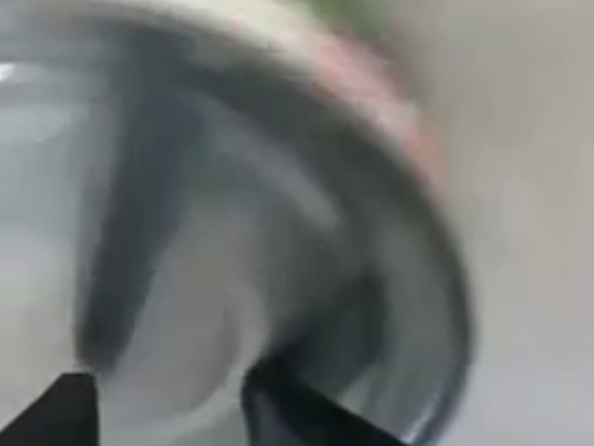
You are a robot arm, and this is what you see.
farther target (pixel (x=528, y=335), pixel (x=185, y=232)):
pixel (x=528, y=335)
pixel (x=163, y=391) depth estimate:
4.5 inches
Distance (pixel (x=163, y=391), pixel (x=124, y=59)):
1.7 inches
